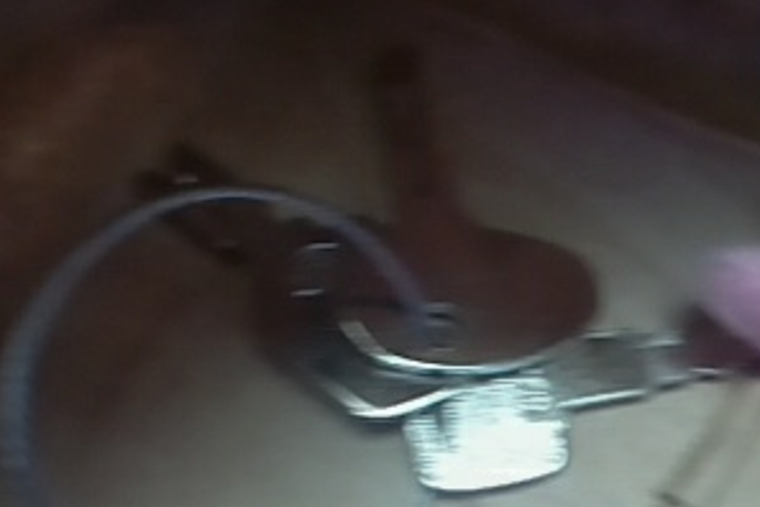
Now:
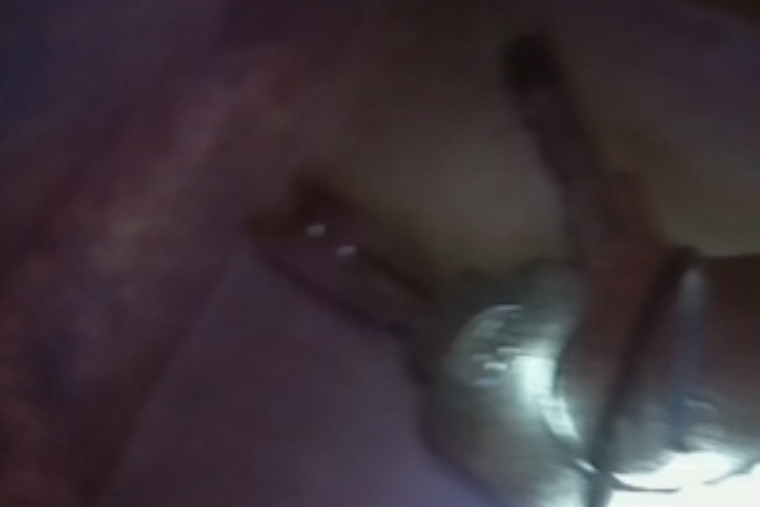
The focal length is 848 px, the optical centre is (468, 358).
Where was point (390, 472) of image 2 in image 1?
[226, 343]
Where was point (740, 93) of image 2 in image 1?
[498, 85]
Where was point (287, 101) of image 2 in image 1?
[162, 68]
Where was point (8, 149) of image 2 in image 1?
out of view
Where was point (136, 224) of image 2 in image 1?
[38, 144]
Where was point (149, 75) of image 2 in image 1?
[61, 28]
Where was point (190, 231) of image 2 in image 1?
[79, 157]
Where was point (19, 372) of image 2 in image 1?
out of view
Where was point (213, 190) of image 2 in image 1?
[100, 128]
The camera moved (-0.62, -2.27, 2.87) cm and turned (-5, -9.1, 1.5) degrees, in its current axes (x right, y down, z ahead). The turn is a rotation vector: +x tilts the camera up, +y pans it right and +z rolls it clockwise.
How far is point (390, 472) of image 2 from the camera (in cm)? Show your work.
In image 1: (226, 343)
Lens distortion: small
With the camera's turn undone = (226, 343) rotated by (5, 9.1, -1.5) degrees = (364, 275)
Parallax in y = 275 - 472 = -197 px
Pixels from centre = 275 - 358 = -83 px
Depth = (focal length * move down - pixels from centre * move ahead) / parallax = (848 * (-2.27) - (-83) * 2.87) / (-197) = (-1924.96 - (-238.21)) / (-197) = -1686.75 / (-197) = 8.6 cm
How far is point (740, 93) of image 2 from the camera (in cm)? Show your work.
In image 1: (498, 85)
Lens distortion: small
With the camera's turn undone = (498, 85) rotated by (5, 9.1, -1.5) degrees = (630, -8)
Parallax in x = 630 - 740 = -110 px
Pixels from centre = 630 - 468 = 162 px
Depth = (focal length * move right - pixels from centre * move ahead) / parallax = (848 * (-0.62) - 162 * 2.87) / (-110) = (-525.76 - 464.94) / (-110) = -990.7 / (-110) = 9.0 cm
